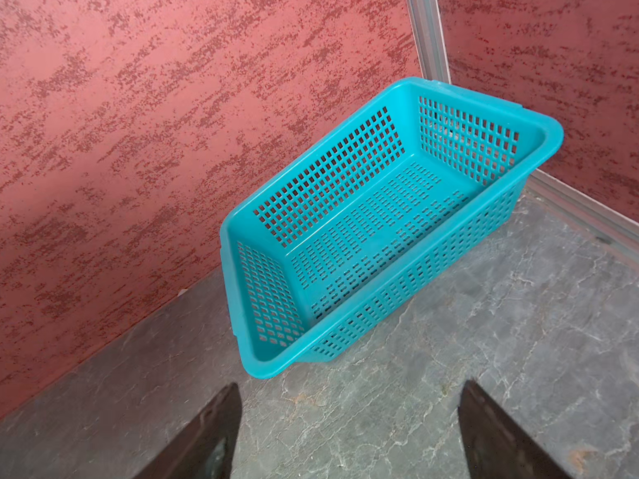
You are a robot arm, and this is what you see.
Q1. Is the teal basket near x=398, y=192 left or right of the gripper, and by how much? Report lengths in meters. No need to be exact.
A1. right 0.08

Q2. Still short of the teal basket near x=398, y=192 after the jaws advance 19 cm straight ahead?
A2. Yep.

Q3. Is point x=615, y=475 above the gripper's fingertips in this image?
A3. Nope.

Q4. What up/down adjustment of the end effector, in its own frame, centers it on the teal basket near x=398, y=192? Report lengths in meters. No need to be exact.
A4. down 0.04

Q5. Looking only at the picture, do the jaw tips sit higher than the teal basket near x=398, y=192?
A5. Nope.

